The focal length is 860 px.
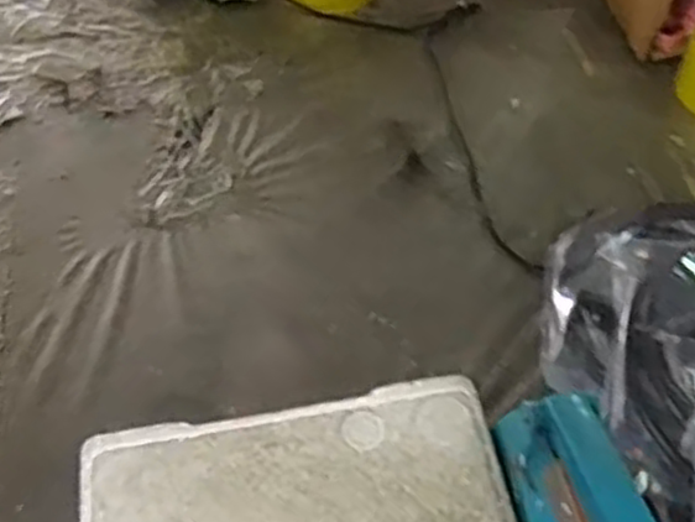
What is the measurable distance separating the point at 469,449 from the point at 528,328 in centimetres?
16.2

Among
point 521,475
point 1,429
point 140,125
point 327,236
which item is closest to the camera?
point 521,475

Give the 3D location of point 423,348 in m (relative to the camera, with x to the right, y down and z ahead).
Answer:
(0.064, 0.073, 0.725)

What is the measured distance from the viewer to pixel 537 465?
584mm

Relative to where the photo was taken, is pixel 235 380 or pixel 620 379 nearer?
pixel 620 379

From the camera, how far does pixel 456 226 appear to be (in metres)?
0.80

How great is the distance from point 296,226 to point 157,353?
17.6cm

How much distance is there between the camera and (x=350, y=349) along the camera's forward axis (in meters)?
0.72

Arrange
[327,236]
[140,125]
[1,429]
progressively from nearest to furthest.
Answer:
[1,429] < [327,236] < [140,125]

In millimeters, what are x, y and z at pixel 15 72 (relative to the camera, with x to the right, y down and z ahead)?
(-360, -204, 924)

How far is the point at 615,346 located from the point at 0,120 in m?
0.64

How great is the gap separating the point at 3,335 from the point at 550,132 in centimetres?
56.1

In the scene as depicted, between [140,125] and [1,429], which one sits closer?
[1,429]

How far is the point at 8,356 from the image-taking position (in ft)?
2.35

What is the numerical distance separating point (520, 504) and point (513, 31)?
1.884 ft

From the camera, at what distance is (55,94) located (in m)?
0.90

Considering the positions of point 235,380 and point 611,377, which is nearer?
point 611,377

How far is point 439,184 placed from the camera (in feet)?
2.73

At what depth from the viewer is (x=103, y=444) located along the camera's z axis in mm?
598

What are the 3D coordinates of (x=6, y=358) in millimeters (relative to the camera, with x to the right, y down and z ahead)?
(-284, 81, 716)

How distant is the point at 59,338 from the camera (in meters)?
0.73

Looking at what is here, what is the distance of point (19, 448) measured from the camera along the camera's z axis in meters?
0.67

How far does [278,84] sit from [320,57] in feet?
0.21
